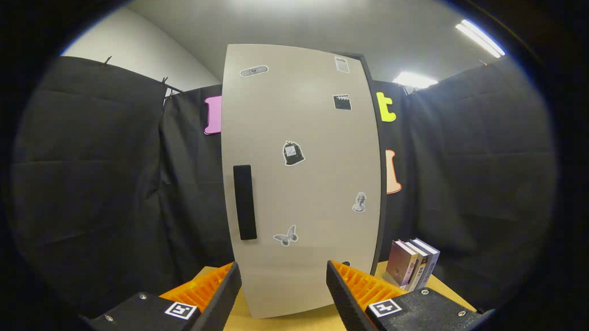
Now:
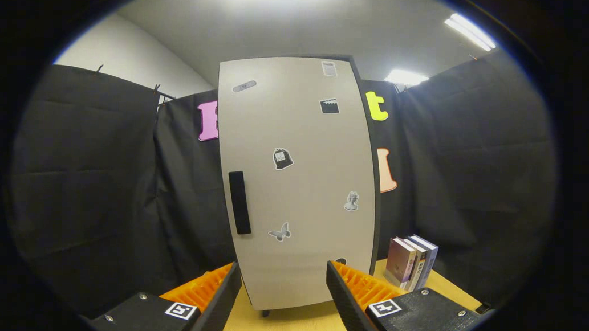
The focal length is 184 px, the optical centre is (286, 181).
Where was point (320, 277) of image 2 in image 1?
hidden
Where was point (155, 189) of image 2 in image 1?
[158, 181]
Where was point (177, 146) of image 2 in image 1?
[186, 136]
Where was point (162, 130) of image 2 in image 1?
[171, 118]
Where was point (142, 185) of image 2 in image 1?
[145, 178]
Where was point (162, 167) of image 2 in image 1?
[169, 159]
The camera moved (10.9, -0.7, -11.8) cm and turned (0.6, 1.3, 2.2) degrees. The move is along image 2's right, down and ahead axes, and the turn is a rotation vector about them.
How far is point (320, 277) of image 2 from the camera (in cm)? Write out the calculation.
Same point in image 1: hidden, so can't triangulate
Depth by eye ~ 39.8 cm
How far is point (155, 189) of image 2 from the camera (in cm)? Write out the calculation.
Same point in image 1: (158, 181)
Lens distortion: too large to triangulate
Depth by eye ~ 103.5 cm
